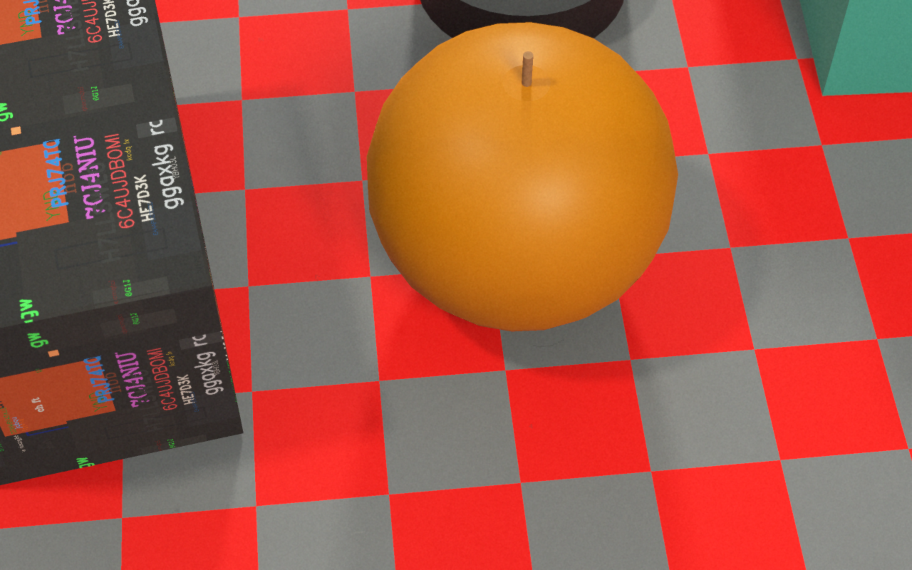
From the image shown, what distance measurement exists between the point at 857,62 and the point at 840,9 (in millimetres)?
20

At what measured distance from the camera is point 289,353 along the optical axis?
0.456 m

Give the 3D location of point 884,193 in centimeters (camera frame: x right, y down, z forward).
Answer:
(12.6, -2.7, 48.7)

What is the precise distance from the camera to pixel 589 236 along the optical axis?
40.8 centimetres

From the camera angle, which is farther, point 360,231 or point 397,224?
point 360,231

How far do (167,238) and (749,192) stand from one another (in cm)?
18.3

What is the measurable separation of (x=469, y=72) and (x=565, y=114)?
27 millimetres

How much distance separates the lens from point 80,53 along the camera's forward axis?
1.383 feet

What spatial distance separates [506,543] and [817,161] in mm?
157

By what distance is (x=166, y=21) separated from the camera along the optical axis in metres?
0.525

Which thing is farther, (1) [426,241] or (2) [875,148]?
(2) [875,148]

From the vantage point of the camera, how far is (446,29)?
0.520 m

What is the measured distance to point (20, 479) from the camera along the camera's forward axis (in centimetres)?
43.2

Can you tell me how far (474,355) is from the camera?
456mm

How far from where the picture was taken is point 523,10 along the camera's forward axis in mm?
502

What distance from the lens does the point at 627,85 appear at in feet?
1.377

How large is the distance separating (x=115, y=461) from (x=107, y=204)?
78 mm

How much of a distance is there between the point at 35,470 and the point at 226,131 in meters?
0.124

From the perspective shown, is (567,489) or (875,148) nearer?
(567,489)

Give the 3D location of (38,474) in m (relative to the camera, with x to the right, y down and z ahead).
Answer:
(-0.109, 0.049, 0.432)

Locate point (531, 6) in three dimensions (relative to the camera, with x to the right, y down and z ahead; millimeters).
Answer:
(23, -84, 503)
